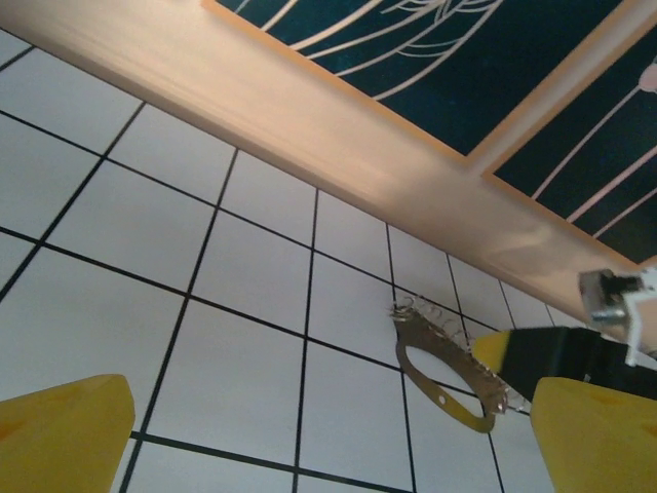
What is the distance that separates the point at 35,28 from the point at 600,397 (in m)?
0.505

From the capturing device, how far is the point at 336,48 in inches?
15.36

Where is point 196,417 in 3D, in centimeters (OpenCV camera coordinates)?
(-8.1, 10.5, 25.1)

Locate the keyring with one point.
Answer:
(406, 348)

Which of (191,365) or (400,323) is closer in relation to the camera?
(191,365)

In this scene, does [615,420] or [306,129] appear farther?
[306,129]

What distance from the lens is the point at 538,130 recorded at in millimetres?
447

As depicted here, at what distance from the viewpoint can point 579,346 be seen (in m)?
0.276

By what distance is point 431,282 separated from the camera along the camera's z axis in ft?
1.580

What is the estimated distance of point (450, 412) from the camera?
368 millimetres

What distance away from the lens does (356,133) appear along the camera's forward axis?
0.451 metres

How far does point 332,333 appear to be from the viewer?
352 millimetres

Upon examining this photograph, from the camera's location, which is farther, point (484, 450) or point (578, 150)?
point (578, 150)

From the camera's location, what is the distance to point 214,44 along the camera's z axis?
1.275ft

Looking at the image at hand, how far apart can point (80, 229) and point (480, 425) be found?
0.378 m

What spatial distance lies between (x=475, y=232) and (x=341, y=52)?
0.981 ft

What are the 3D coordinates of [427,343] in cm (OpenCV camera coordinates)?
(10.2, 9.5, 40.8)

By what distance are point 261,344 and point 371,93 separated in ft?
0.906
